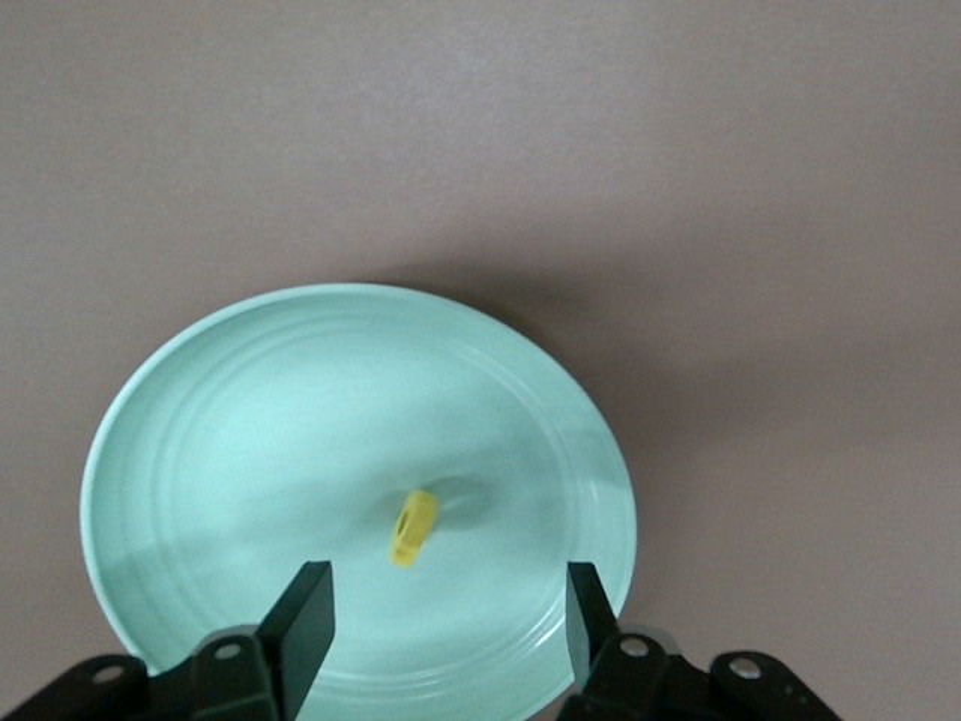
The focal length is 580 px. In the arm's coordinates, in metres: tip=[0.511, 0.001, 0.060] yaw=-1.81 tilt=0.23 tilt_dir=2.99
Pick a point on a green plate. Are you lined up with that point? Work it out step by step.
Green plate: at (272, 422)
Spot straight below the gripper: (454, 476)
Offset right in the image ~ -0.067 m
Offset up in the image ~ 0.025 m
Image right, in the arm's axes = (cos(yaw), sin(yaw)) = (cos(-1.81), sin(-1.81)) = (-0.237, -0.972)
Image up, in the arm's axes = (-sin(yaw), cos(yaw)) = (0.972, -0.237)
Move = offset right * image right + offset up * image up = -0.067 * (-0.237, -0.972) + 0.025 * (0.972, -0.237) = (0.040, 0.059) m
Goal = tip + move = (0.511, 0.001) + (0.040, 0.059) = (0.551, 0.060) m
Distance to move = sqrt(0.040**2 + 0.059**2) = 0.071 m
Lined up (within 0.02 m)? 0.071 >= 0.02, so no
